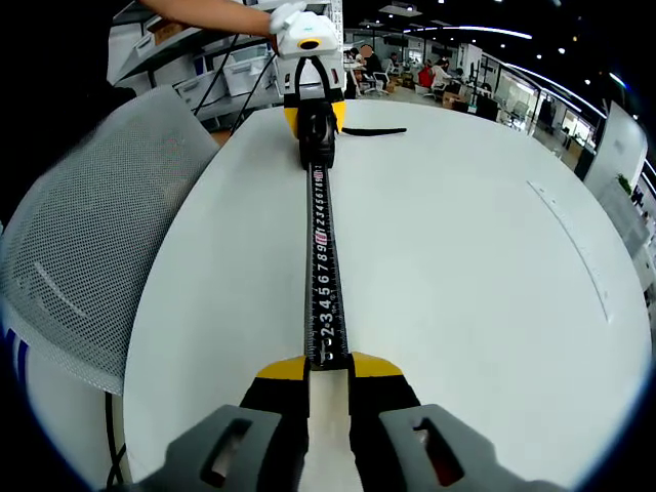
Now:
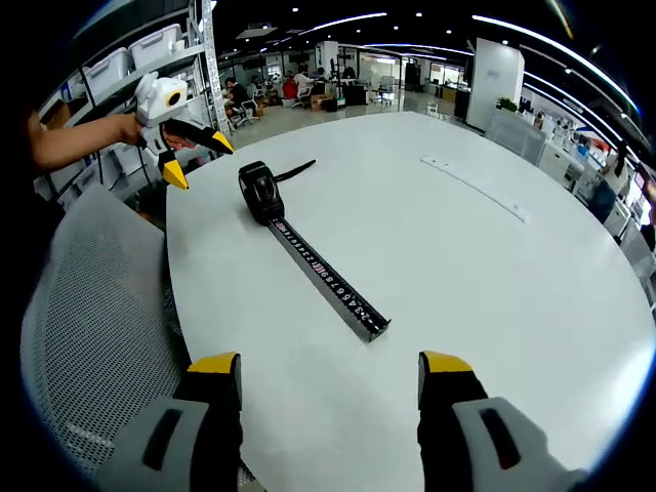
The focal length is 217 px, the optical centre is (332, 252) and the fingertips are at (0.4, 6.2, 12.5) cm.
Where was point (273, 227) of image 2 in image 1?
[309, 172]
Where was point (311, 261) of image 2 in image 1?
[318, 225]
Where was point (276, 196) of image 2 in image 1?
[328, 139]
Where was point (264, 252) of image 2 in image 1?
[285, 195]
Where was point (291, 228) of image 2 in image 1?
[327, 181]
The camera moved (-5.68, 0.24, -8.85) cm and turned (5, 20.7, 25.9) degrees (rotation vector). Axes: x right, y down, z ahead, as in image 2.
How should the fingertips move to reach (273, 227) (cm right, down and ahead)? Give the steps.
In image 1: (309, 172)
Lens distortion: small
Corrected for the turn = (309, 172) rotated by (-5, -20.7, -25.9) degrees = (193, 222)
Shift in x = 193 - 273 = -80 px
Pixels from centre = 193 - 332 = -139 px
Depth = (focal length × move right - pixels from centre × move ahead) / shift = (217 × (-5.68) - (-139) × (-8.85)) / (-80) = (-1232.56 - 1230.15) / (-80) = -2462.71 / (-80) = 30.8 cm
Right of the camera ≈ -8.7 cm
Down from the camera ≈ -3.8 cm
Offset = (right, down, depth) - fingertips = (-8.7, -3.8, 30.8) - (0.4, 6.2, 12.5) = (-9.1, -10.0, 18.3) cm
Would closing now pinch that exact spot? no
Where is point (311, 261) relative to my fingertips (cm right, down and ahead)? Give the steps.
In image 1: (318, 225)
Lens distortion: small
Corrected for the turn = (318, 225) rotated by (-5, -20.7, -25.9) degrees = (229, 270)
Shift in x = 229 - 311 = -82 px
Pixels from centre = 229 - 332 = -103 px
Depth = (focal length × move right - pixels from centre × move ahead) / shift = (217 × (-5.68) - (-103) × (-8.85)) / (-82) = (-1232.56 - 911.55) / (-82) = -2144.11 / (-82) = 26.1 cm
Right of the camera = (x - centre x) × depth / focal length = (311 - 332) × 26.1 / 217 = -2.5 cm
Down from the camera = (y - centre y) × depth / focal length = (261 - 252) × 26.1 / 217 = 1.1 cm
Offset = (right, down, depth) - fingertips = (-2.5, 1.1, 26.1) - (0.4, 6.2, 12.5) = (-2.9, -5.1, 13.6) cm
Would closing now pinch that exact spot? no
